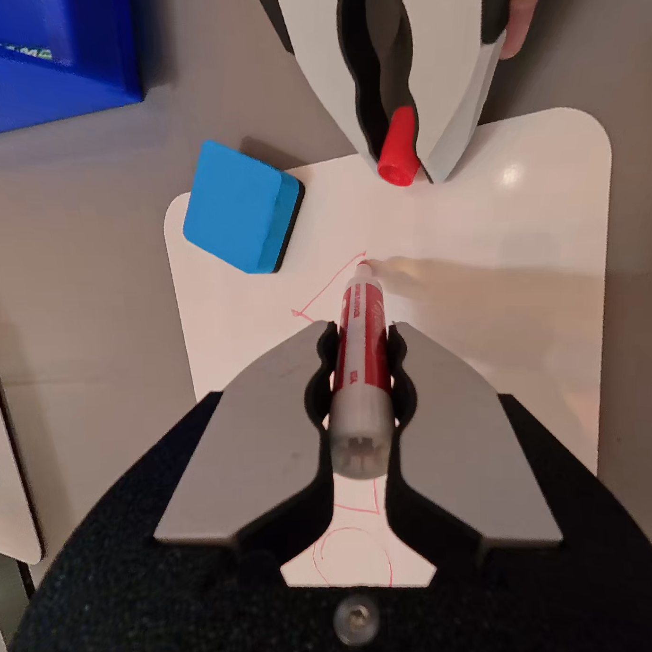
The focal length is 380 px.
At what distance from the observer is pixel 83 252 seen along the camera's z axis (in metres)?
0.288

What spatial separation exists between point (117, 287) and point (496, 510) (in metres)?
0.282

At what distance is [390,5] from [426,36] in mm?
74

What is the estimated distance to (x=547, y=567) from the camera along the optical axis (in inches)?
2.06

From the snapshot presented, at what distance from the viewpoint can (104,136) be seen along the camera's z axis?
0.260 meters

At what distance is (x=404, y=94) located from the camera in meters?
0.173

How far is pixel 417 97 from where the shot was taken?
5.12 inches

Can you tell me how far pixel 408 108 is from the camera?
151mm

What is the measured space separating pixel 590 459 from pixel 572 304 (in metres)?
0.071

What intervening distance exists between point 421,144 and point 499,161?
1.60 inches

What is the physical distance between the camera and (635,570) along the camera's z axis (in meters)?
0.051

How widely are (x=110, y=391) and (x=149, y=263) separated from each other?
112 millimetres

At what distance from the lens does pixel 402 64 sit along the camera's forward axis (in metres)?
0.172

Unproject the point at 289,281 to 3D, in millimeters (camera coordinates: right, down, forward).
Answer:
(-18, -23, 213)

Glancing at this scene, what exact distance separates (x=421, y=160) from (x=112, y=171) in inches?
8.11

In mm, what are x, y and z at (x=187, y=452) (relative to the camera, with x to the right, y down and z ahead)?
(-28, 26, 78)

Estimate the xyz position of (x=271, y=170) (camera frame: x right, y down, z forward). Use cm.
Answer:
(-2.3, -6.9, 18.3)

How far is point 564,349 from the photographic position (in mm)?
155
